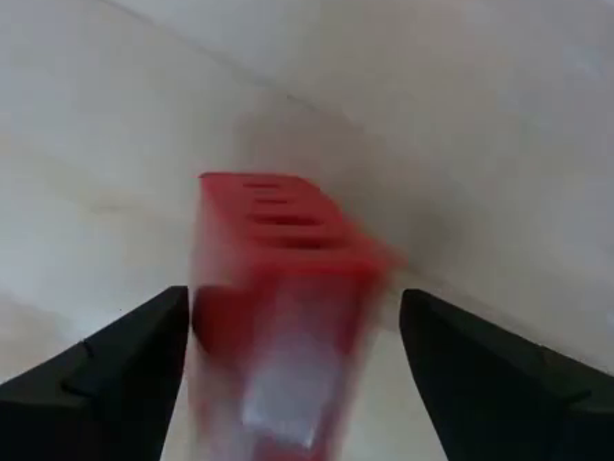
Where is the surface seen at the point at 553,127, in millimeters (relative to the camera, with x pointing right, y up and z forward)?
(54, 23, 106)

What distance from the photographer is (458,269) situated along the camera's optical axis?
0.395 ft

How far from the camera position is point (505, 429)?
73mm

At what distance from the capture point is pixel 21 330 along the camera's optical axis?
135 millimetres

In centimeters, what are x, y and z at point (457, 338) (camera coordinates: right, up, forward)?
(2.7, -2.0, 8.5)

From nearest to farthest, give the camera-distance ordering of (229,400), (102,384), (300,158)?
(102,384), (229,400), (300,158)

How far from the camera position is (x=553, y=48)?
3.91 inches

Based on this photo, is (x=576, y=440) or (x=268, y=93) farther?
(x=268, y=93)

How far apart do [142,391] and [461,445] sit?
0.190 feet

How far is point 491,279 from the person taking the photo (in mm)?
121

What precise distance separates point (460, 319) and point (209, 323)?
50 mm

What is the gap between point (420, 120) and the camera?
106mm

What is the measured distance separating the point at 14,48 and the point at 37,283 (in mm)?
67

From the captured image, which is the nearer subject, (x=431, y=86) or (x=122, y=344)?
(x=122, y=344)

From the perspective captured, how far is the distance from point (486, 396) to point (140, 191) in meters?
0.091

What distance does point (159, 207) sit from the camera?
116 mm

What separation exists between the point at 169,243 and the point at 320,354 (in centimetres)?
5.9

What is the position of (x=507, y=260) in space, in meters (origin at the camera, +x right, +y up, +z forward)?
(0.050, -0.007, 0.119)

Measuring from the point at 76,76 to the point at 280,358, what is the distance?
8.3cm

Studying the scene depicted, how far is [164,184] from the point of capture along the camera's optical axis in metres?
0.114

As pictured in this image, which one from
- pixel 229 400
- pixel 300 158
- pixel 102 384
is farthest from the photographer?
pixel 300 158

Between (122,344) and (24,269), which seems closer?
(122,344)

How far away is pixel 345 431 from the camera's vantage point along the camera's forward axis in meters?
0.144
